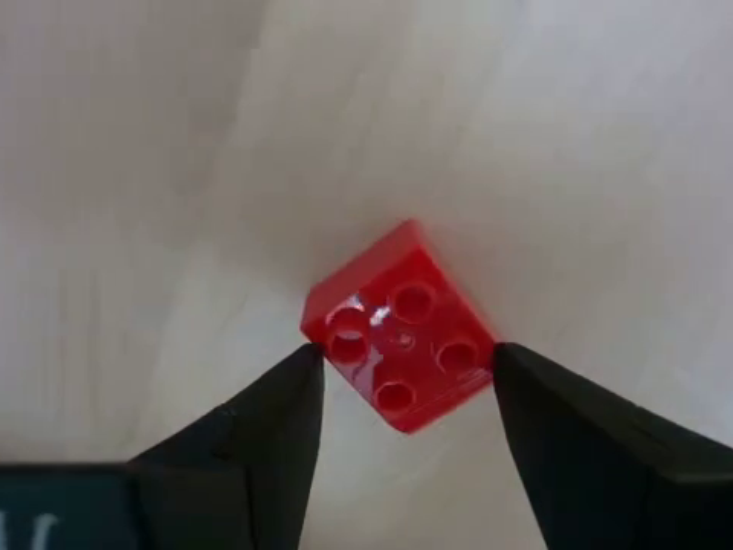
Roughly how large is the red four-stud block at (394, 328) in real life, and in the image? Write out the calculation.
True span ≈ 3.8 cm
Endpoints: (349, 261), (450, 411)
Span in the image = √((450 − 349)² + (411 − 261)²) = 181 px
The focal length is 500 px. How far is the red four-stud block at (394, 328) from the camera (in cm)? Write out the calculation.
Distance = focal length × true span ÷ span in the image = 500 × 3.8 ÷ 181 = 10.5 cm
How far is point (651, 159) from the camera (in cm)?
10.1
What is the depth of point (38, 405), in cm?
12.1
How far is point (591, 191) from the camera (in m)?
0.104
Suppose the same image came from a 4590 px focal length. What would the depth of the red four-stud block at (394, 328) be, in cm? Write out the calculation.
Distance = focal length × true span ÷ span in the image = 4590 × 3.8 ÷ 181 = 96.4 cm
